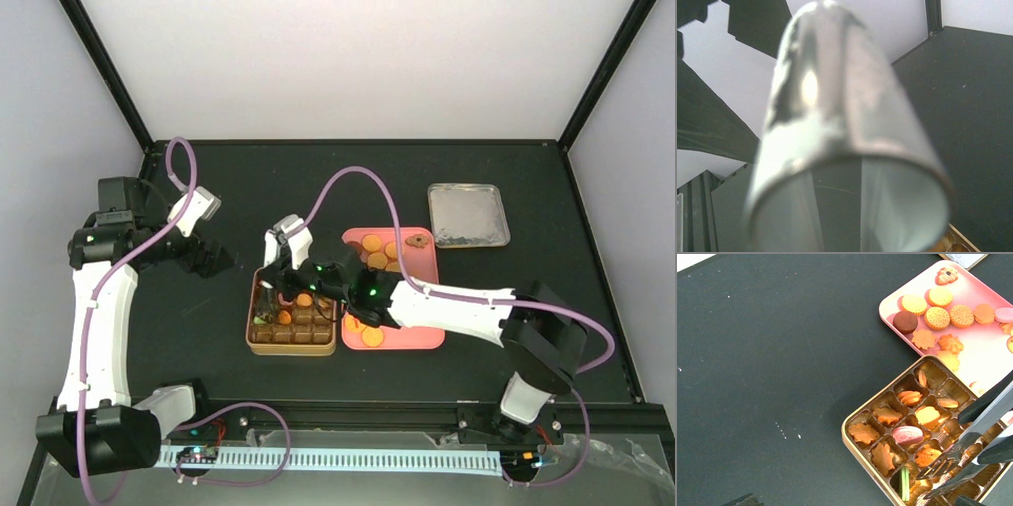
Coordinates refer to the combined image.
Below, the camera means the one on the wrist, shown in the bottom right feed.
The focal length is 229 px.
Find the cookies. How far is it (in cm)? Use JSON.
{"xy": [937, 318], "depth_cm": 41.6}
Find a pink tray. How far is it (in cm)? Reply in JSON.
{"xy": [985, 355], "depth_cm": 40.5}
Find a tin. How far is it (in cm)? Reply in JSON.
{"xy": [846, 430], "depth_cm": 29.7}
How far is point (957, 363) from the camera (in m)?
0.385
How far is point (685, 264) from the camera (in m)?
0.454
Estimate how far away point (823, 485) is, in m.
0.317
